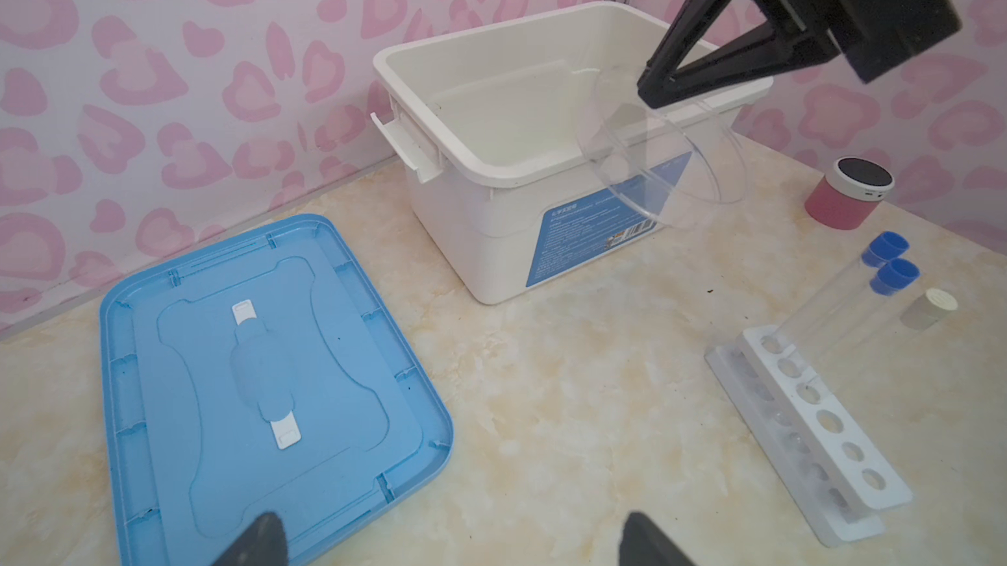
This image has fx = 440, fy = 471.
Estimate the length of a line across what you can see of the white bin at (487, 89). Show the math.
Physical size ≈ 26.9 cm
Edge pixels: (509, 20), (564, 272)
Size in pixels = √((564 - 509)² + (272 - 20)²) = 258 px
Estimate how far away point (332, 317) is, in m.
0.438
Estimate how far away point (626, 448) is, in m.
0.362
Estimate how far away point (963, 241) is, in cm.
51.8
